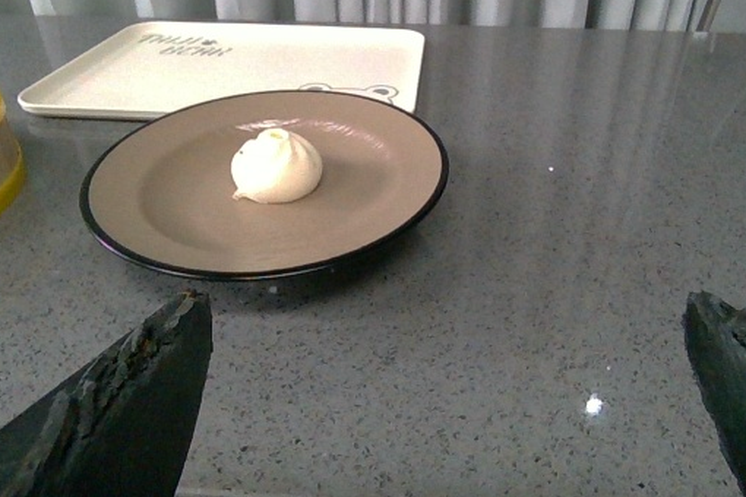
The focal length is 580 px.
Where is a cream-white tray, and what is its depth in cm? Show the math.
Position in the image: (155, 67)
Endpoints: (56, 70), (419, 70)
Size in the image = 419 − 56 = 363 px
Actual size ≈ 38.3 cm
Depth = focal length × actual size / size in the image = 580 × 38.3 / 363 = 61.2 cm
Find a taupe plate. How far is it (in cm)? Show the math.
Position in the image: (158, 205)
Endpoints: (80, 205), (447, 164)
Size in the image = √((447 − 80)² + (205 − 164)²) = 369 px
Actual size ≈ 21.6 cm
Depth = focal length × actual size / size in the image = 580 × 21.6 / 369 = 34.0 cm
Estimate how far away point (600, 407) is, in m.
0.269
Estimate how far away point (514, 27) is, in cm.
79.5
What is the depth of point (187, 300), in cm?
9.4
